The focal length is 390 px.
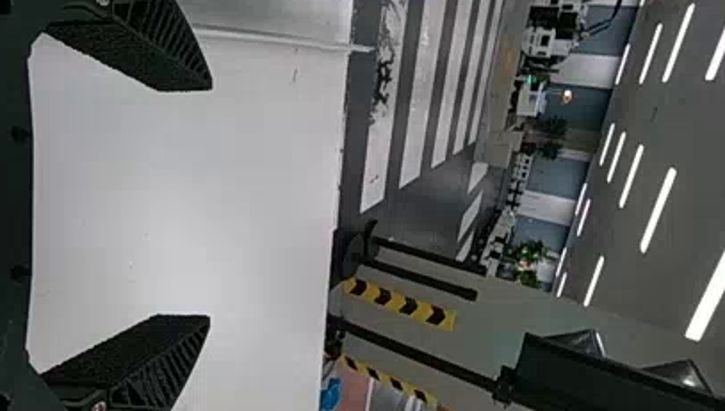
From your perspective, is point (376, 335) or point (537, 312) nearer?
point (376, 335)

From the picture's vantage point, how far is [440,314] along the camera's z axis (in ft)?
8.255

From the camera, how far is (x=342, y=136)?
7.376ft

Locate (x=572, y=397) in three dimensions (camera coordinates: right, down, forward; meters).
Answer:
(0.833, 0.765, 1.538)

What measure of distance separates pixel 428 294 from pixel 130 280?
255.3 centimetres

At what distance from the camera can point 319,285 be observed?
2.327 ft

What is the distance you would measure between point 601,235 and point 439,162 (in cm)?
634.5

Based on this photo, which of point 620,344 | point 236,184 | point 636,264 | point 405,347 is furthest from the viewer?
point 636,264

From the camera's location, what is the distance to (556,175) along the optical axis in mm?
14593

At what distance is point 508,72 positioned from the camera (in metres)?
6.677

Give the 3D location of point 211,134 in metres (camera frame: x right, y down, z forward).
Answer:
(-0.158, -0.075, 0.400)

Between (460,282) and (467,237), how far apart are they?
17.476 ft

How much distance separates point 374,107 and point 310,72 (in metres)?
2.061

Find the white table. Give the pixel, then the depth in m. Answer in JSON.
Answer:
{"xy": [193, 196], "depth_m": 0.399}

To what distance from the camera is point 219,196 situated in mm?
433

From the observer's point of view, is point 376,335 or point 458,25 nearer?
point 376,335

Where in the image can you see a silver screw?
(98, 410)

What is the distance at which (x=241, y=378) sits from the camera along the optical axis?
55.4cm

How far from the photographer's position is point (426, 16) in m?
2.945
